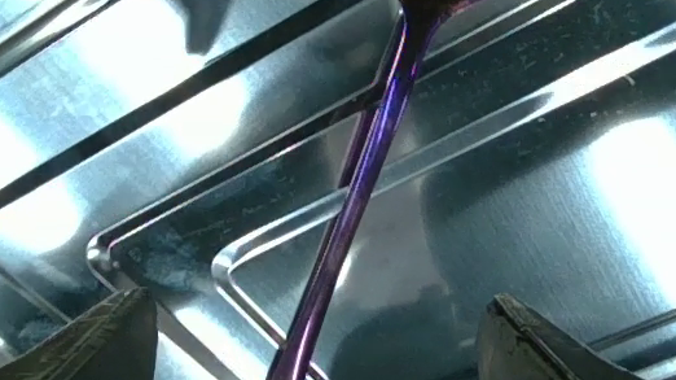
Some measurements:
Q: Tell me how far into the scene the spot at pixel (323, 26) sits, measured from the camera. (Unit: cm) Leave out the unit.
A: 17
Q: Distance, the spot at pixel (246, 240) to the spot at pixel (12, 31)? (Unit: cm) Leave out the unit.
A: 7
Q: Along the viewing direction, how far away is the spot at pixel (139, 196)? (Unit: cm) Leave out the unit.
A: 19
